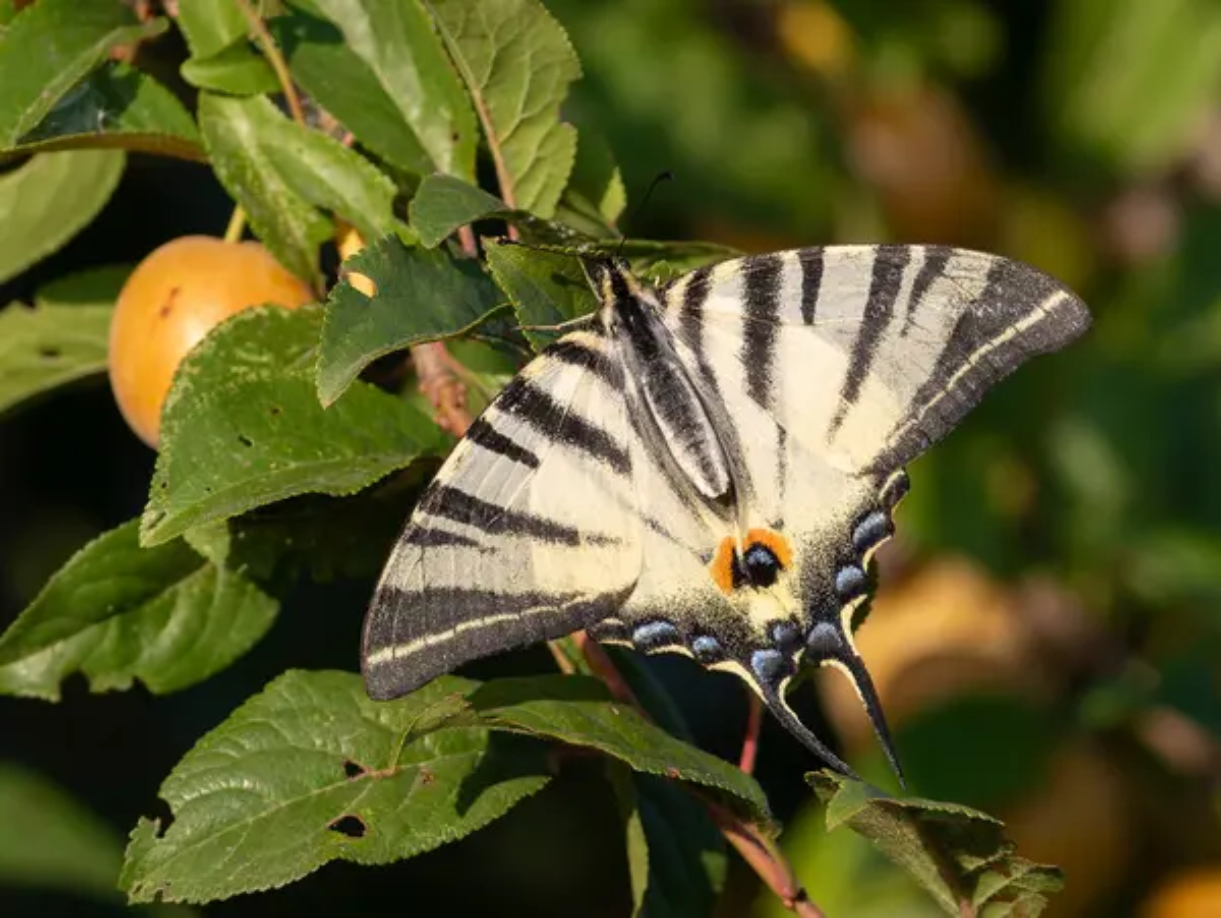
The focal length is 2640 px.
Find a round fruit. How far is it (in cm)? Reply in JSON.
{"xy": [184, 314], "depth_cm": 23.6}
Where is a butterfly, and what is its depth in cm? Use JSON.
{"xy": [711, 465], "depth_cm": 24.0}
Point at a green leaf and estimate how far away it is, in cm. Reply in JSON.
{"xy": [324, 790], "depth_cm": 22.3}
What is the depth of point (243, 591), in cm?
24.6
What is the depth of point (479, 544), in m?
0.23
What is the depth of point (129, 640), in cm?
24.5
